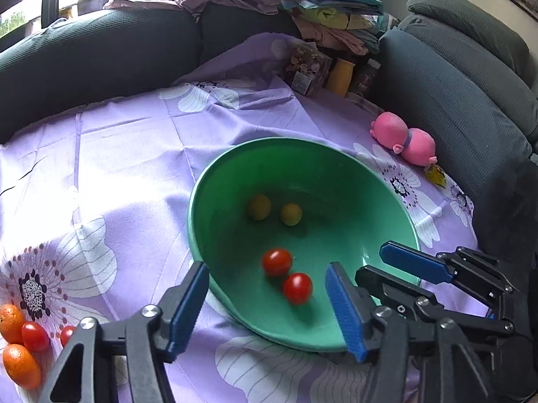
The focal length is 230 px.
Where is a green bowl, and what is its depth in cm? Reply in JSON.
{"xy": [351, 212], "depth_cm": 25.6}
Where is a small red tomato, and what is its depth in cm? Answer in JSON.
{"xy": [297, 288], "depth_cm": 19.3}
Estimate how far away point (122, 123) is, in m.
0.307
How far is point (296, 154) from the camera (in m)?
0.243
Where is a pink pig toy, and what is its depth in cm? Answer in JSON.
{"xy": [416, 146], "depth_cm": 43.9}
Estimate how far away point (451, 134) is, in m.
0.469
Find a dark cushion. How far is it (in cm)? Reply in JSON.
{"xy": [126, 68], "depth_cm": 34.9}
